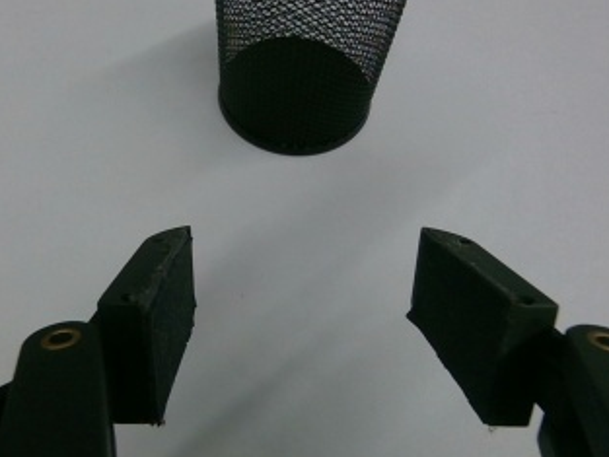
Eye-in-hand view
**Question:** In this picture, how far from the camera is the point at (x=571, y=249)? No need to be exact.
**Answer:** From the lens, the point at (x=571, y=249) is about 21 centimetres away.

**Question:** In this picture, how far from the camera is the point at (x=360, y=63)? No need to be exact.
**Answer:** From the lens, the point at (x=360, y=63) is about 19 centimetres away.

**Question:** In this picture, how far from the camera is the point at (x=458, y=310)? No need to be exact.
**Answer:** From the lens, the point at (x=458, y=310) is about 9 centimetres away.

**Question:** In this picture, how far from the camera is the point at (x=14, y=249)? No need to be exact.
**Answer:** From the lens, the point at (x=14, y=249) is about 18 centimetres away.

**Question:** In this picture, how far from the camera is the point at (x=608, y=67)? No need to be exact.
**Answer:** From the lens, the point at (x=608, y=67) is about 28 centimetres away.

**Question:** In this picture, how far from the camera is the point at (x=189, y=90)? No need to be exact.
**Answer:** From the lens, the point at (x=189, y=90) is about 23 centimetres away.

